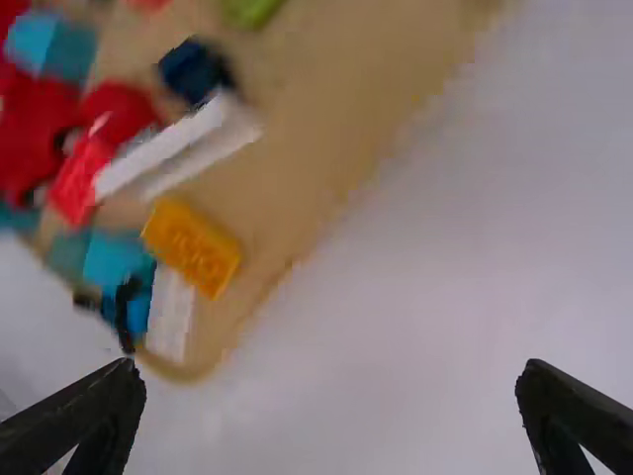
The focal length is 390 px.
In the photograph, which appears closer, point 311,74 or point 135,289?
point 311,74

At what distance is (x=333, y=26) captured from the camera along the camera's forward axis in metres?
0.213

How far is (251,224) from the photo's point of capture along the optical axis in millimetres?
250

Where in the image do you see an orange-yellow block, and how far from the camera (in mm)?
(192, 245), 247 mm

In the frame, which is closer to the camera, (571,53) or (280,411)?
(571,53)

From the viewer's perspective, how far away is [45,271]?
1.012 feet

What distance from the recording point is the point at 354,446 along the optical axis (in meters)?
0.261

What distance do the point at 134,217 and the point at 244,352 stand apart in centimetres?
12.6

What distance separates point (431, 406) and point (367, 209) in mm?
130

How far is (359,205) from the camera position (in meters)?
0.231

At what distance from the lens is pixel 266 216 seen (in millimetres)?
246

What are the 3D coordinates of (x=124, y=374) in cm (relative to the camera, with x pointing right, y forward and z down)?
(-4.5, 8.7, 3.0)

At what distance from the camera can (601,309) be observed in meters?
0.205

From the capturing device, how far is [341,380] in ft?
0.836

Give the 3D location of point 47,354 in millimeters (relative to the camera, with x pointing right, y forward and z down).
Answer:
(-236, 326, 97)

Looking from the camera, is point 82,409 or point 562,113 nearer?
point 82,409

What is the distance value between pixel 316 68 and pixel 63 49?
162mm

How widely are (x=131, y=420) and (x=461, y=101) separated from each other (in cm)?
20.4
